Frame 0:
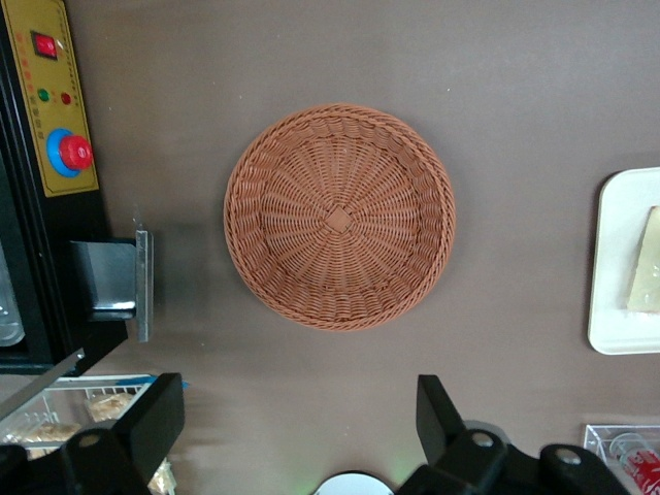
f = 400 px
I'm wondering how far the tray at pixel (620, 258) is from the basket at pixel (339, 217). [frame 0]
about 38.6 centimetres
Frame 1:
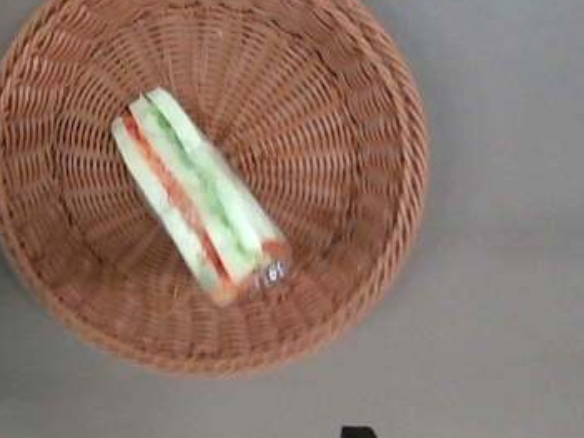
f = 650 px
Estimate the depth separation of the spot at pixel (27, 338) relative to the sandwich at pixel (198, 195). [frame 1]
about 12.8 centimetres
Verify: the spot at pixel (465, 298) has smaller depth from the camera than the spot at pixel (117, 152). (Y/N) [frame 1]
N
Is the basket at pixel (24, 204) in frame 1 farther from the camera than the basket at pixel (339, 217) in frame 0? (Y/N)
N
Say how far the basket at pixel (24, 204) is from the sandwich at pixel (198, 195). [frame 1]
about 14.2 centimetres
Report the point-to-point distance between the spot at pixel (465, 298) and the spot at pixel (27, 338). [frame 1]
about 35.3 centimetres
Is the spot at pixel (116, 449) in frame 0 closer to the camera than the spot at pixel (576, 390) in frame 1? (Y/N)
Y
